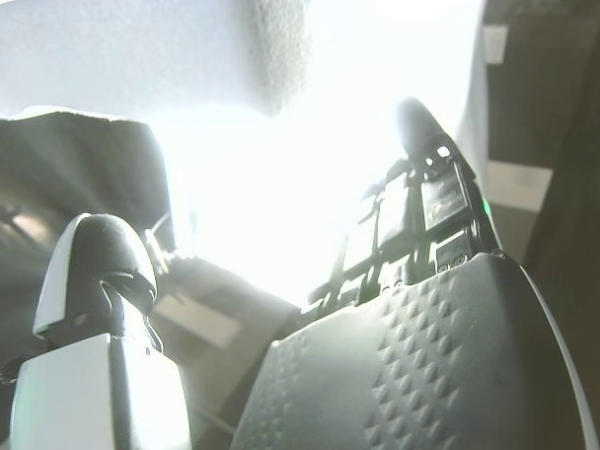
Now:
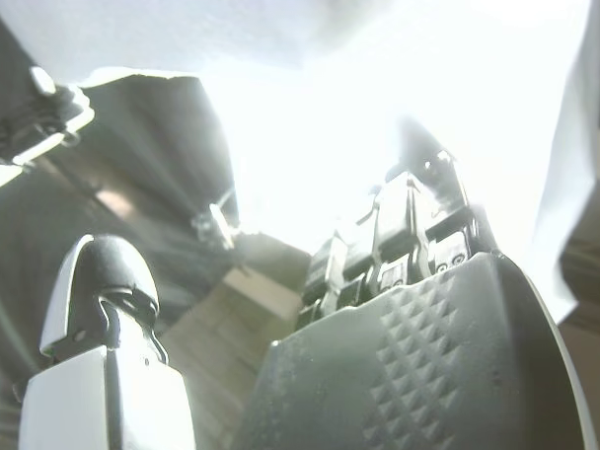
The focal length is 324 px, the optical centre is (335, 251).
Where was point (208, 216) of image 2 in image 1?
[142, 244]
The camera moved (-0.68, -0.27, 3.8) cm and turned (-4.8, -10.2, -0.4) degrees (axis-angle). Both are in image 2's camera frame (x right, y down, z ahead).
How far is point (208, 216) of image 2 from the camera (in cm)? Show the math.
In image 1: (142, 244)
Lens distortion: small
Corrected for the turn = (142, 244) rotated by (4.8, 10.2, 0.4) degrees = (213, 217)
Parallax in x = 213 - 208 = 5 px, too small to triangulate
Depth by eye ≈ 50.3 cm
